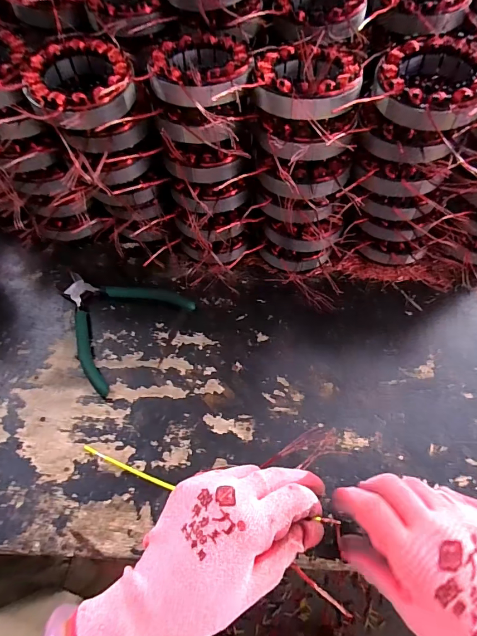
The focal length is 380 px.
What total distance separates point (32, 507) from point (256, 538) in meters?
0.20

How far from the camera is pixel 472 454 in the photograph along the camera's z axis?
0.32 meters

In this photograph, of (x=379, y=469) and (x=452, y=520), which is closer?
(x=452, y=520)

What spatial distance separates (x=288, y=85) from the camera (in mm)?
285

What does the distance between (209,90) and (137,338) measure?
0.769ft

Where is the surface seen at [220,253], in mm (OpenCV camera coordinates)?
(-20, -71, 410)

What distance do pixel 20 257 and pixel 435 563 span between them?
47.9 cm

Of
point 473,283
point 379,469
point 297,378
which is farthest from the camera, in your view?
point 473,283

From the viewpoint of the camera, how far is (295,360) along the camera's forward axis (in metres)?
0.37

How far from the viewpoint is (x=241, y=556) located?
8.41 inches

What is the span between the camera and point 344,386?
1.173 ft

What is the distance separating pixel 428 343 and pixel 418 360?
0.077 ft

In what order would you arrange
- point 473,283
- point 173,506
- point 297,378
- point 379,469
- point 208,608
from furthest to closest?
point 473,283, point 297,378, point 379,469, point 173,506, point 208,608

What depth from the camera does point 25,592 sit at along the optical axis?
0.37 metres

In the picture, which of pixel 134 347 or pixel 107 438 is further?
pixel 134 347

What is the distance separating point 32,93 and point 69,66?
0.185 ft

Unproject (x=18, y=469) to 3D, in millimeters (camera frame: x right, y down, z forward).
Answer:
(-185, 128, 317)

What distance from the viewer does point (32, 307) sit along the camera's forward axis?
0.41 meters

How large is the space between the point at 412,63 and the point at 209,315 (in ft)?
0.93

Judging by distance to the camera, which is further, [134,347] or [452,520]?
[134,347]

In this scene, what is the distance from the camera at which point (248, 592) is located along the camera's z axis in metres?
0.22

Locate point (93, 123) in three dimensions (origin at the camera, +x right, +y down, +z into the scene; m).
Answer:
(-0.113, -0.152, 0.294)

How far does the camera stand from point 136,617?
206 millimetres
